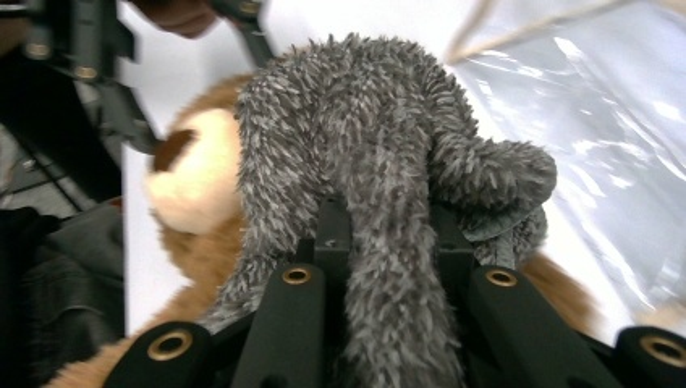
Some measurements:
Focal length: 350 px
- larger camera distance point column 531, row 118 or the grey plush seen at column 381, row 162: point column 531, row 118
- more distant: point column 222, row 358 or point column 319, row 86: point column 319, row 86
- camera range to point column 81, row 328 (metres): 0.285
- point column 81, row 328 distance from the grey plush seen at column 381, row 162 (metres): 0.322
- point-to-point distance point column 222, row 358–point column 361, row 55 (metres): 0.097
